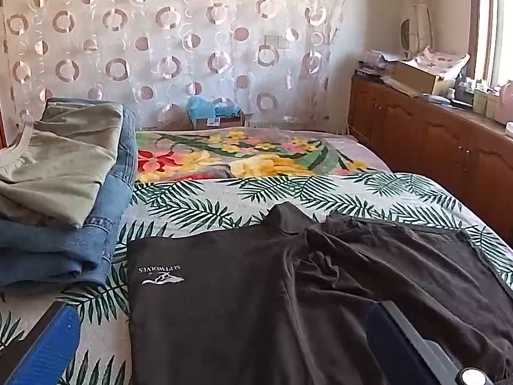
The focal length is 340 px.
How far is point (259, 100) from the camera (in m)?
2.118
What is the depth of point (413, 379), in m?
0.071
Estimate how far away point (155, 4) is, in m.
1.743
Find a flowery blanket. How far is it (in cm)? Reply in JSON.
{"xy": [231, 151], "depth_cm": 130.5}
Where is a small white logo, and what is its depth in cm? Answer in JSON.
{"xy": [163, 277], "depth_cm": 32.3}
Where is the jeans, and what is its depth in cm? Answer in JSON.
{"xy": [12, 257], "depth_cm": 26.5}
